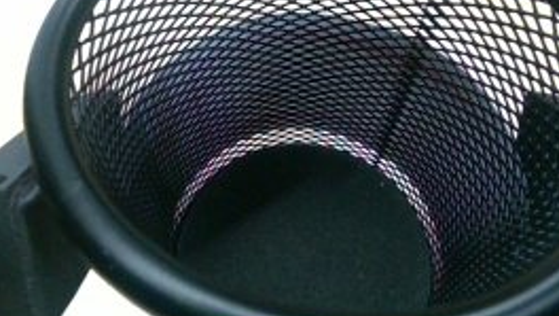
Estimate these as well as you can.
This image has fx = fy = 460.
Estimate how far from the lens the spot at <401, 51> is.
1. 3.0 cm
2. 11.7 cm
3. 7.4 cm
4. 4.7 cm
2
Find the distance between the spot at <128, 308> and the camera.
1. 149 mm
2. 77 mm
1
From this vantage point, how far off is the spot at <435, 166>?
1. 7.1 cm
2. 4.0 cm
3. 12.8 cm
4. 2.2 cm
3
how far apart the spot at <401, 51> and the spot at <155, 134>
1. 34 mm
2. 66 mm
2
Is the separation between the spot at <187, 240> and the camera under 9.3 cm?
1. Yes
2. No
2
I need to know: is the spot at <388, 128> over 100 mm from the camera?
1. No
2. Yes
2
